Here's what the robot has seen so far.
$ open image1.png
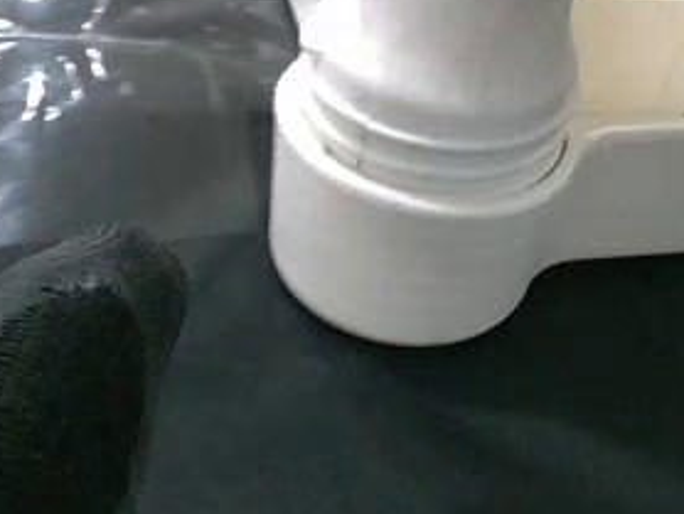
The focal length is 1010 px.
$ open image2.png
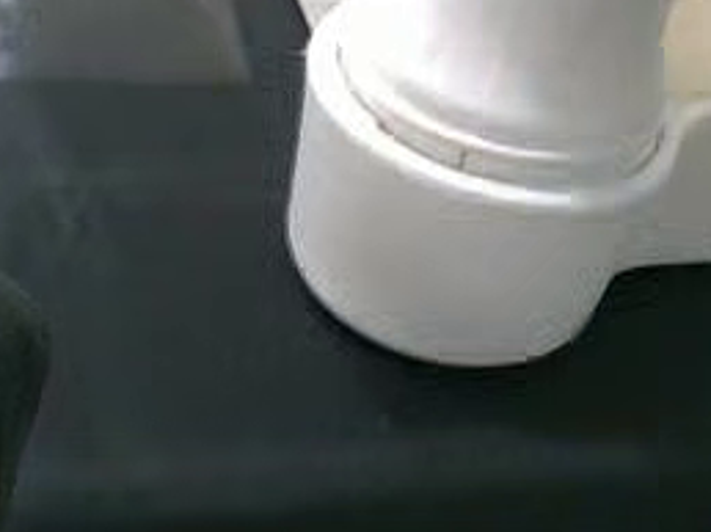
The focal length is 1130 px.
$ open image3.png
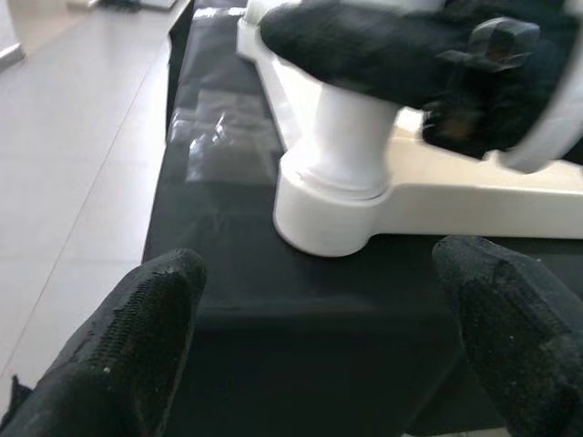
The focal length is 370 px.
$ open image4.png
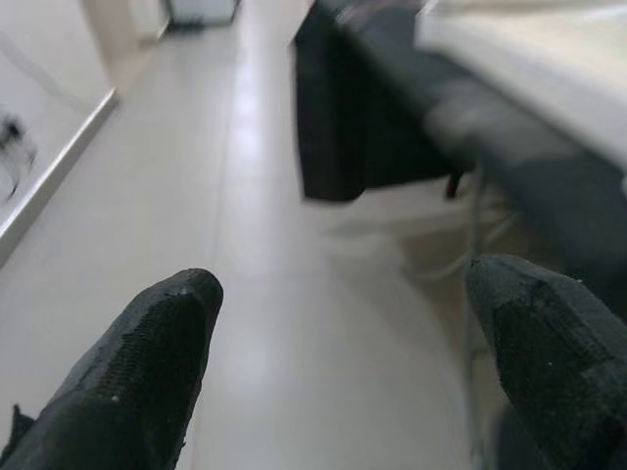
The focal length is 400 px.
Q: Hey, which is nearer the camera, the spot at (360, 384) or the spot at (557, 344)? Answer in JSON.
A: {"result": "spot at (557, 344)"}
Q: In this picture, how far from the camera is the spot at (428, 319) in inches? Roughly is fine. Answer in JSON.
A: {"result_in": 35}
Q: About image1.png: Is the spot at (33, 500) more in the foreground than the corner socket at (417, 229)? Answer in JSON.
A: {"result": true}
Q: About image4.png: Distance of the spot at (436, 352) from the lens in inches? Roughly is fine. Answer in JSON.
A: {"result_in": 33}
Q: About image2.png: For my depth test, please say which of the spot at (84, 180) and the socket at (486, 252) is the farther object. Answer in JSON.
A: {"result": "spot at (84, 180)"}
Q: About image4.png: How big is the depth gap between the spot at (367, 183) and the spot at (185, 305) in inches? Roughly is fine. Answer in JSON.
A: {"result_in": 32}
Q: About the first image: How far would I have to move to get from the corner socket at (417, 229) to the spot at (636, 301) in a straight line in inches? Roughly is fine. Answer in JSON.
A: {"result_in": 2}
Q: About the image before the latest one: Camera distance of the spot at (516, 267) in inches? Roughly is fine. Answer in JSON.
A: {"result_in": 3}
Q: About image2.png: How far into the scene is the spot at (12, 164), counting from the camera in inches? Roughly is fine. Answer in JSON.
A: {"result_in": 7}
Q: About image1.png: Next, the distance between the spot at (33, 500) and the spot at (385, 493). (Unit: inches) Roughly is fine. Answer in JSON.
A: {"result_in": 4}
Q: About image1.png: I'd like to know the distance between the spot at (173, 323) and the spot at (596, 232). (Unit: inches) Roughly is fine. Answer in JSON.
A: {"result_in": 4}
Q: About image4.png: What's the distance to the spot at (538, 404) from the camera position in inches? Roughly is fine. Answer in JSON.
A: {"result_in": 3}
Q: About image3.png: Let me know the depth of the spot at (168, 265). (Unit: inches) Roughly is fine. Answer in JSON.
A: {"result_in": 3}
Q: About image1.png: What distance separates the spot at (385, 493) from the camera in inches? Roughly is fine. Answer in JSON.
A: {"result_in": 6}
